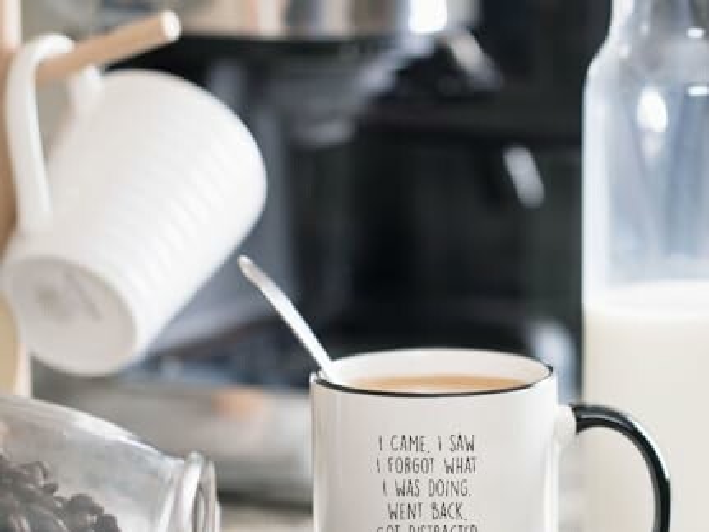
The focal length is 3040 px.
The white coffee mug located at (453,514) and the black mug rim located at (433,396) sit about 40 mm from each other.
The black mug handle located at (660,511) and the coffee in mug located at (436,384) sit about 89 mm from each other.
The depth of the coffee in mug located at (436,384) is 1051 mm.
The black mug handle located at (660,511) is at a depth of 1030 mm.
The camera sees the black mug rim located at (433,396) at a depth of 988 mm.
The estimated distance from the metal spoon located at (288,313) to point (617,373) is 135 mm.
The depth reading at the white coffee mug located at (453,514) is 995 mm.
